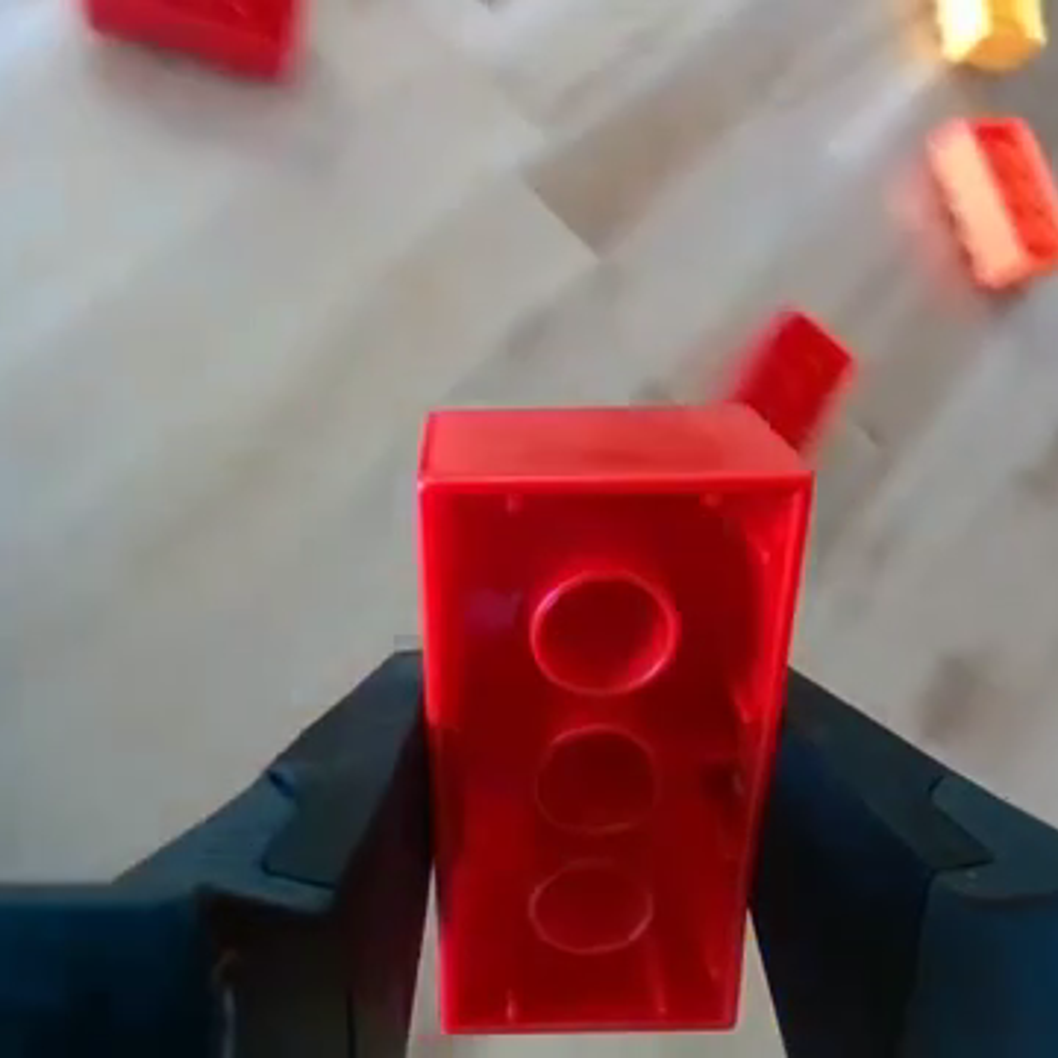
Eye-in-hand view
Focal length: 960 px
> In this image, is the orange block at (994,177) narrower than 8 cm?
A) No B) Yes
B
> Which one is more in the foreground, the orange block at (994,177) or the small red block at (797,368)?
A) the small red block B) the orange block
A
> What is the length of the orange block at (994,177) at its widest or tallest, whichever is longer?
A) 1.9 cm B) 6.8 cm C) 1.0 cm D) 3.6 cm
B
